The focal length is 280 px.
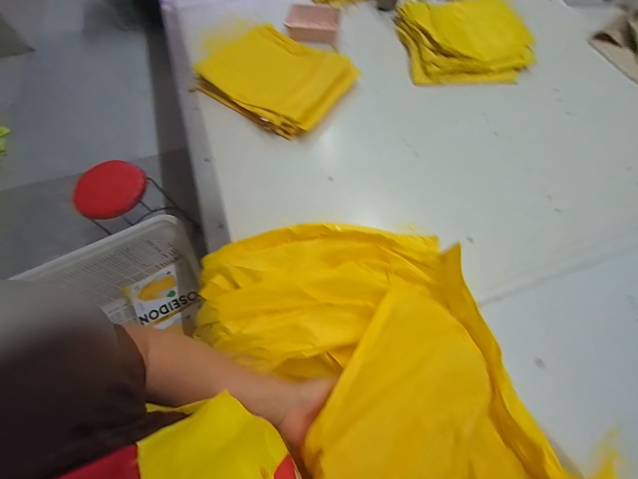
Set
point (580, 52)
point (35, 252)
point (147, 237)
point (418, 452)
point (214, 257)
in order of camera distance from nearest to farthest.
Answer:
point (418, 452)
point (214, 257)
point (580, 52)
point (147, 237)
point (35, 252)

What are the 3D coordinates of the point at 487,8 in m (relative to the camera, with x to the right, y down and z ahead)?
(0.504, -0.690, 0.844)

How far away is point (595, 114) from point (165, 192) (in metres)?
1.799

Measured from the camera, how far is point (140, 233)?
1073mm

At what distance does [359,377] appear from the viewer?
1.269ft

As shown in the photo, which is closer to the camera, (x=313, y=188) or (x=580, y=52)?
(x=313, y=188)

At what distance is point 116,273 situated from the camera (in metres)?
1.212

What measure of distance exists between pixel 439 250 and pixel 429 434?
0.997 ft

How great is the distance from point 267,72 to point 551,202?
0.753m

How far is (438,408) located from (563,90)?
88.4 centimetres

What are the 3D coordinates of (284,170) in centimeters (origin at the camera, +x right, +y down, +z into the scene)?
(-8.0, -16.0, 65.4)

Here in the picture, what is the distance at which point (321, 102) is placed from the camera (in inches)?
27.69

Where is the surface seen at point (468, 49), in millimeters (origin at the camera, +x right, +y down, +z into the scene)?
(428, -546, 812)

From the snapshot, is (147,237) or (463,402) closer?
(463,402)

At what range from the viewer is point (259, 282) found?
502 millimetres

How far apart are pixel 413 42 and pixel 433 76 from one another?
0.131 metres

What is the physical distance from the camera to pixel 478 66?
2.616 ft

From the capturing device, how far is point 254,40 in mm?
796

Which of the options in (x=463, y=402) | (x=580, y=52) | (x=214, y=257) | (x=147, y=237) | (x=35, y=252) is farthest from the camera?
(x=35, y=252)

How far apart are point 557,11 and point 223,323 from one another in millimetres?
1374

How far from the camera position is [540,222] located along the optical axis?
1.921ft

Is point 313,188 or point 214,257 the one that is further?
point 313,188

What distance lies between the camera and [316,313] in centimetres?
47.3
